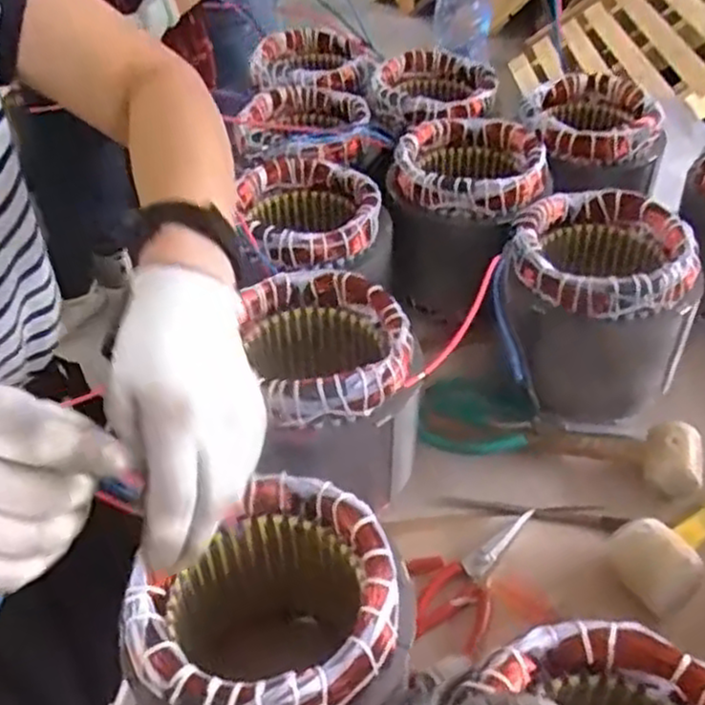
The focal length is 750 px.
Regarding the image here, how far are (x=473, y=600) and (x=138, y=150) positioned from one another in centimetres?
39.6

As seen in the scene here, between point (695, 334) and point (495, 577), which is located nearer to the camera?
point (495, 577)

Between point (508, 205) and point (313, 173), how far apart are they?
180 millimetres

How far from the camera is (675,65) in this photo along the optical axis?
7.516ft

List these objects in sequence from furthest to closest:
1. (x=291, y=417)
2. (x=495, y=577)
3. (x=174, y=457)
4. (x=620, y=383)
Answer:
(x=620, y=383)
(x=495, y=577)
(x=291, y=417)
(x=174, y=457)

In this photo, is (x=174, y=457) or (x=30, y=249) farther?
(x=30, y=249)

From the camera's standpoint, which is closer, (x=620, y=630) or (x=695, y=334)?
(x=620, y=630)

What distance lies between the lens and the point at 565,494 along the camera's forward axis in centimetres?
60.9

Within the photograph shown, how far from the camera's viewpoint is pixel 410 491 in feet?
1.993

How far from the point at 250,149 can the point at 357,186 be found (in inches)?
6.26

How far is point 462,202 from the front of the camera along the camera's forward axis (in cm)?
66.4

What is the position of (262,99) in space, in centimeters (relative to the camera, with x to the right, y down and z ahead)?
(-9.5, -26.5, 78.6)

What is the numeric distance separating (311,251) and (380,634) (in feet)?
1.056

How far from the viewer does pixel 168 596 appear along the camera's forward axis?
0.404m

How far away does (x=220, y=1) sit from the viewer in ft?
3.897

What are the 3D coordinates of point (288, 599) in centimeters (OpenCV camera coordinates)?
(-4.6, 17.4, 52.9)

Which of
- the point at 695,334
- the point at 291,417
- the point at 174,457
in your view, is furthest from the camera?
the point at 695,334

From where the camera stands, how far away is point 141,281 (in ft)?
1.233

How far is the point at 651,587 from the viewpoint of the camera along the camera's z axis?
19.77 inches

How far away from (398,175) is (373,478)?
309mm

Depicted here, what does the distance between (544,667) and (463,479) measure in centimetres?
25.0

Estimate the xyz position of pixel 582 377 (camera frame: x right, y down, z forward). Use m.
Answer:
(0.186, 0.021, 0.607)

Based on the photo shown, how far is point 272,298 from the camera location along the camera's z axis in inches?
22.37
